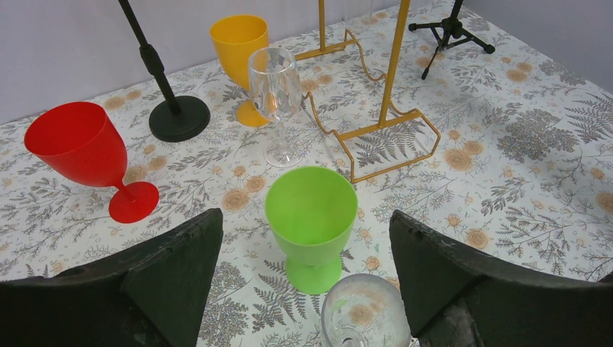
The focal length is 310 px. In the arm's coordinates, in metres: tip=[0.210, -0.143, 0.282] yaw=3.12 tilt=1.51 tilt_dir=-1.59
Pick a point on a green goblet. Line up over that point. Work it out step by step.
Green goblet: at (311, 198)
Spot straight below the gripper: (311, 328)
Offset right in the image ≈ 0.003 m
Offset up in the image ≈ 0.104 m
Image right, in the arm's axes = (cos(yaw), sin(yaw)) = (cos(3.12), sin(3.12)) = (-1.000, 0.022)
Image up, in the arm's axes = (-sin(yaw), cos(yaw)) = (-0.022, -1.000)
Move = offset right * image right + offset up * image up = 0.003 * (-1.000, 0.022) + 0.104 * (-0.022, -1.000) = (-0.005, -0.104) m
Goal = tip + move = (0.210, -0.143) + (-0.005, -0.104) = (0.205, -0.247) m
Distance to move = sqrt((-0.005)^2 + (-0.104)^2) = 0.104 m
Lined up already (within 0.02 m)? 0.104 >= 0.02, so no
